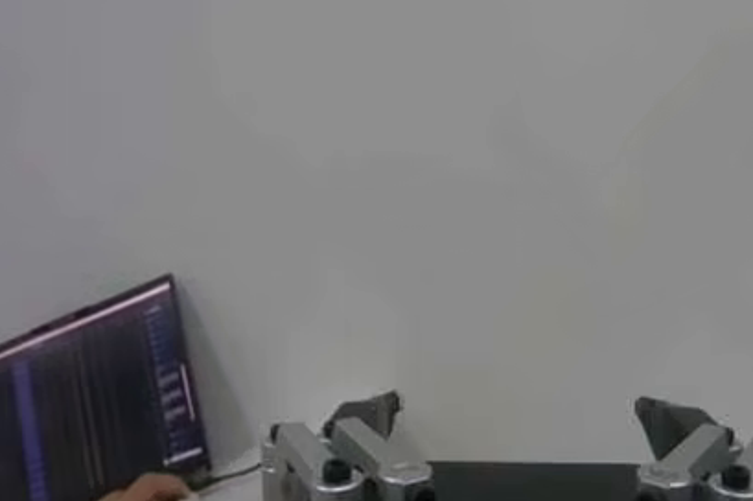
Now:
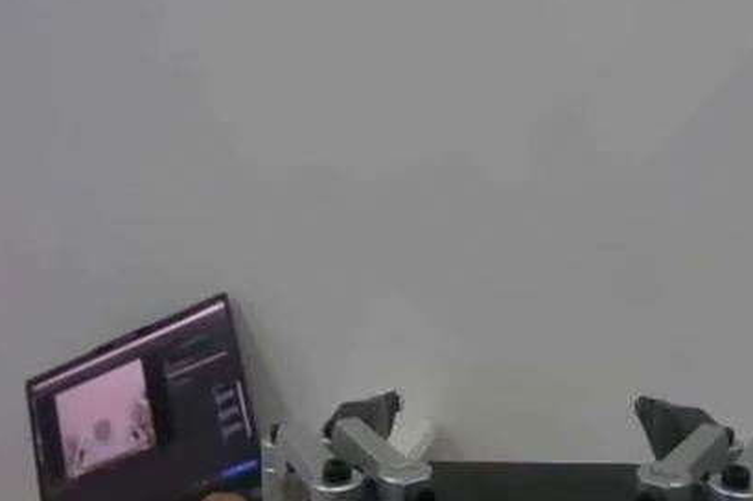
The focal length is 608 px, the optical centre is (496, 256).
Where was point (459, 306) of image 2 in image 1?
[409, 291]
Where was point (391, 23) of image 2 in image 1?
[345, 3]
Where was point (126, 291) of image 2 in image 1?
[66, 271]
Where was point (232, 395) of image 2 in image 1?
[176, 378]
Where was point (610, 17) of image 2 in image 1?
[564, 7]
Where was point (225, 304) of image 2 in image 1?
[170, 286]
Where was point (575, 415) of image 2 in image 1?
[522, 401]
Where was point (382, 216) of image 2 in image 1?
[333, 199]
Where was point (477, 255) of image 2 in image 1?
[428, 240]
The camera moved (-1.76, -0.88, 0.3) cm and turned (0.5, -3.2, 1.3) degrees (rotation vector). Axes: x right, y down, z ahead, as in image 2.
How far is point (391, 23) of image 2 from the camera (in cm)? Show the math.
In image 1: (345, 3)
Lens distortion: small
Corrected for the turn = (345, 3) rotated by (-0.5, 3.2, -1.3) degrees = (376, 15)
Disparity in x = 376 - 391 = -15 px
Pixels from centre = 376 - 496 = -120 px
Depth = (focal length · move right - pixels from centre · move ahead) / disparity = (608 · (-1.76) - (-120) · 0.3) / (-15) = (-1070.08 - (-36)) / (-15) = -1034.08 / (-15) = 68.9 cm
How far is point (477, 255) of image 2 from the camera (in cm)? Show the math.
In image 1: (428, 240)
Lens distortion: small
Corrected for the turn = (428, 240) rotated by (-0.5, 3.2, -1.3) degrees = (462, 247)
Disparity in x = 462 - 477 = -15 px
Pixels from centre = 462 - 496 = -34 px
Depth = (focal length · move right - pixels from centre · move ahead) / disparity = (608 · (-1.76) - (-34) · 0.3) / (-15) = (-1070.08 - (-10.2)) / (-15) = -1059.88 / (-15) = 70.7 cm
